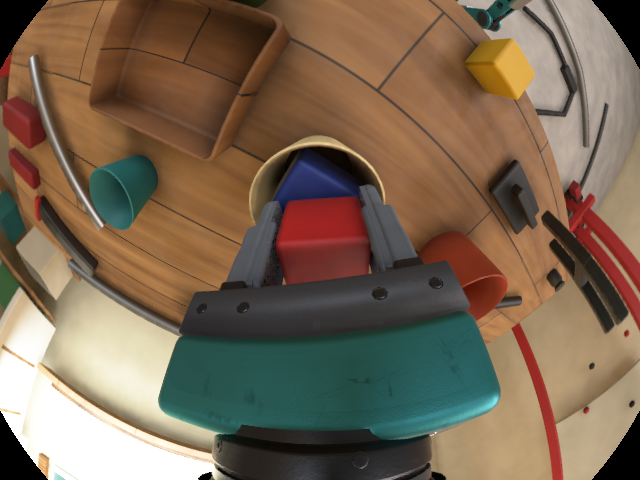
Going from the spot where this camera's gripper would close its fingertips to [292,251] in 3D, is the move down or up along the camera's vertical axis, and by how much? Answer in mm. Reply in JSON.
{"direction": "down", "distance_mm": 27}

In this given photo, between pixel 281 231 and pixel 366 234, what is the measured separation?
45 millimetres

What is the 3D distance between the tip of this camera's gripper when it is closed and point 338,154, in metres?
0.08

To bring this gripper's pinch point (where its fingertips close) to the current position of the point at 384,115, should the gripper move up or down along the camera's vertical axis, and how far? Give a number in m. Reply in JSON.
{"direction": "up", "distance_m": 0.097}

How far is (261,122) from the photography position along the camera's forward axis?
0.600ft

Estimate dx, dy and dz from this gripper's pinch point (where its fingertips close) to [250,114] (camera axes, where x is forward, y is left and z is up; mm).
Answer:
(25, 67, 99)

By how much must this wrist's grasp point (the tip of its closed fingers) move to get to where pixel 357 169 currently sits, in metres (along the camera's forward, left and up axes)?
(0.037, -0.033, 0.043)

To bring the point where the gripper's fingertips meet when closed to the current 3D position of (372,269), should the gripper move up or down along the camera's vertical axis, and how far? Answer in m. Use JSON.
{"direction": "down", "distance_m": 0.036}

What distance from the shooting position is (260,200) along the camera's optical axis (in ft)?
0.54

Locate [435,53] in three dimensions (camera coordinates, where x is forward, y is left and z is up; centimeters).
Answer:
(13.1, -10.8, 17.5)

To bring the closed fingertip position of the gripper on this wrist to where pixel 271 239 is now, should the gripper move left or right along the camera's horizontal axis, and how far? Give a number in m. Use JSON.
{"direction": "left", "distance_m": 0.027}

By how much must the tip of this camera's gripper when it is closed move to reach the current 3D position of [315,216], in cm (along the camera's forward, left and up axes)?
(-2.6, 0.4, -0.7)

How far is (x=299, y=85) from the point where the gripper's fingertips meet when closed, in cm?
12.0

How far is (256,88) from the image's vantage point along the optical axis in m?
0.15

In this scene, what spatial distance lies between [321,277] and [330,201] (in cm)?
4.9

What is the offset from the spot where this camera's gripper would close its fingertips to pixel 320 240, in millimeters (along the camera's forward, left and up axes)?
(-44, 1, -21)

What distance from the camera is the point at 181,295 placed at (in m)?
0.36

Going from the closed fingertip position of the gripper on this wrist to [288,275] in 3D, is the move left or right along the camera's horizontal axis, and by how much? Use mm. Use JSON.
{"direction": "left", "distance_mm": 19}

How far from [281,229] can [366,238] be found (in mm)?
46

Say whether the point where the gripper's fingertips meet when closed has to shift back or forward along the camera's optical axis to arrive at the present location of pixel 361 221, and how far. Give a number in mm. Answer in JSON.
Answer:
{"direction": "back", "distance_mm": 34}
